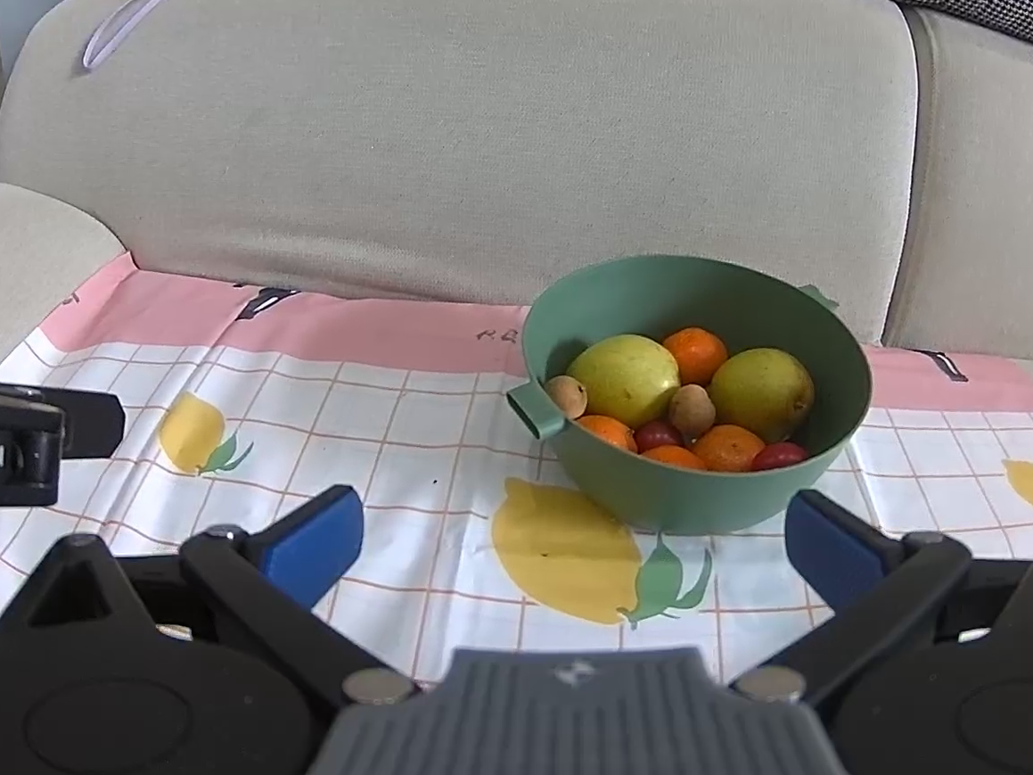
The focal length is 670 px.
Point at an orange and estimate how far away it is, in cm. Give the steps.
Location: (697, 349)
Edge pixels: (686, 328), (710, 379)
Span in the image = √((710 − 686)² + (379 − 328)²) = 56 px
True span ≈ 3.6 cm
Distance = focal length × true span / span in the image = 670 × 3.6 / 56 = 43.1 cm
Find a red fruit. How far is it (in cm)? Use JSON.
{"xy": [657, 433], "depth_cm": 37.1}
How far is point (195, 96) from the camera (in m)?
0.509
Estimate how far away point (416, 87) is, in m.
0.504
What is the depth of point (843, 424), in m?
0.339
